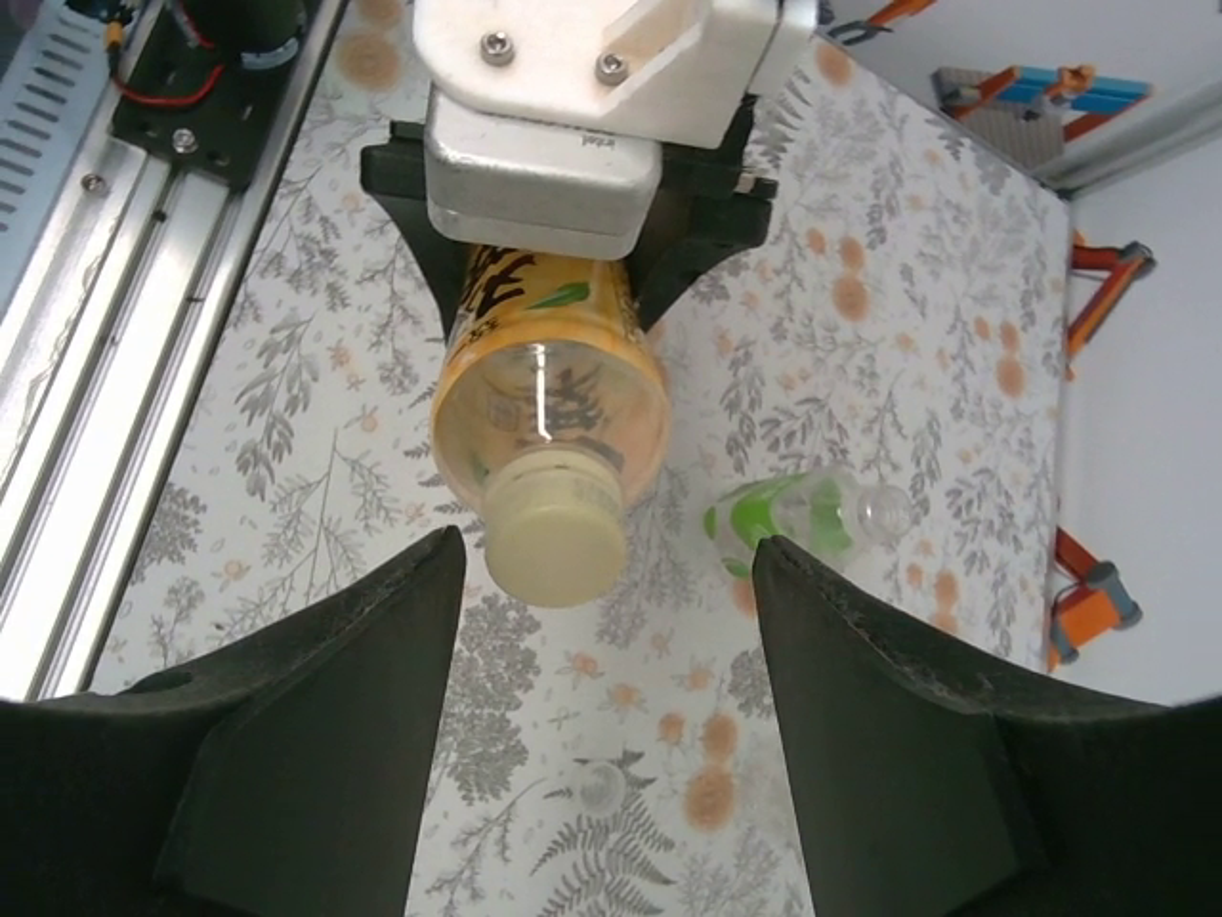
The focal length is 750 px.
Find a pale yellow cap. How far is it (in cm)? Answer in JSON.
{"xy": [556, 539], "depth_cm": 15.9}
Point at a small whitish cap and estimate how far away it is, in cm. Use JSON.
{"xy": [596, 784], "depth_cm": 47.2}
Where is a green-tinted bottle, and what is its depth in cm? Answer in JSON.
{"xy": [793, 520], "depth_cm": 43.4}
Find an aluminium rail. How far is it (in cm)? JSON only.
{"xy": [115, 325], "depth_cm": 39.1}
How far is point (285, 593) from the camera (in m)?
0.408
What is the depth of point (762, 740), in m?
0.532
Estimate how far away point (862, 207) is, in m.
0.655
